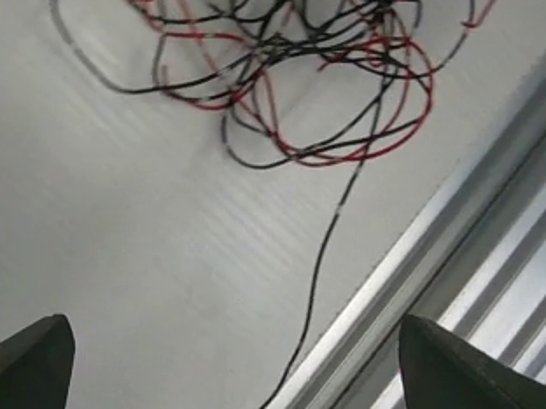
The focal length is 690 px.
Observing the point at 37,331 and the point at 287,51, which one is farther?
the point at 287,51

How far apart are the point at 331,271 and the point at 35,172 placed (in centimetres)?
12.3

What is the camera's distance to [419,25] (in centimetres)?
28.7

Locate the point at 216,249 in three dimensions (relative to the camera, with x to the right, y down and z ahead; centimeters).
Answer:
(-2.4, 1.8, 26.6)

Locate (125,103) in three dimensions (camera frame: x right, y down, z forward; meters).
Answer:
(-0.055, -0.036, 0.248)

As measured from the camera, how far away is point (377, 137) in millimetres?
285

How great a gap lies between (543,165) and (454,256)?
5.8 centimetres

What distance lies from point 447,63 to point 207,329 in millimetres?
147

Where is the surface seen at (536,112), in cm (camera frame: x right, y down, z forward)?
(11.3, -4.0, 31.0)

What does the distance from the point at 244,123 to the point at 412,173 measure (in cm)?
7.6

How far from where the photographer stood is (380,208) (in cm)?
28.9

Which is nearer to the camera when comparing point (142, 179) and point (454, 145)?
point (142, 179)

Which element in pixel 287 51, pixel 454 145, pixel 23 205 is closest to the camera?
pixel 23 205

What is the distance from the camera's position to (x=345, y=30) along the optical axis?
27.5 centimetres

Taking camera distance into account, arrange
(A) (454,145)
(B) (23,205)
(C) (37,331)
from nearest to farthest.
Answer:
(C) (37,331), (B) (23,205), (A) (454,145)

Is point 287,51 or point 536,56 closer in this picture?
point 287,51

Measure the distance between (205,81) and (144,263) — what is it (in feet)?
0.23

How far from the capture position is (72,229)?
0.810 feet

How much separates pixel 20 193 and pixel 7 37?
0.05 m

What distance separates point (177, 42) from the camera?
0.25m

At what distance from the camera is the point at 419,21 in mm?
286

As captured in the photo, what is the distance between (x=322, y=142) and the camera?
277 mm

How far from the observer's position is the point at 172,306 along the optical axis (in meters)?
0.26
